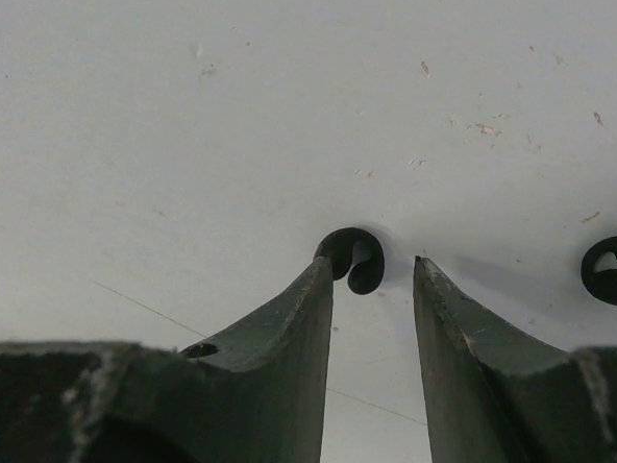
Check: the black hook-shaped earbud near (611,285) lies to the left of the end effector? True or false? False
Tell me the distance from the viewpoint to the black hook-shaped earbud near (611,285). Approximately 17.0 centimeters
